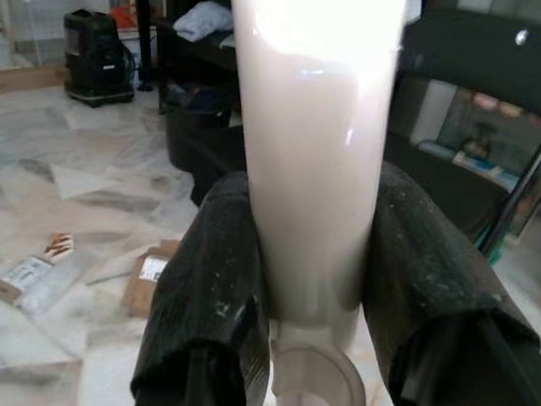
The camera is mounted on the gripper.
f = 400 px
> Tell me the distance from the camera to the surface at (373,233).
3 inches
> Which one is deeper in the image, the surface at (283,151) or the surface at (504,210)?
The surface at (504,210)
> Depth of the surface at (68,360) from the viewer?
36 inches
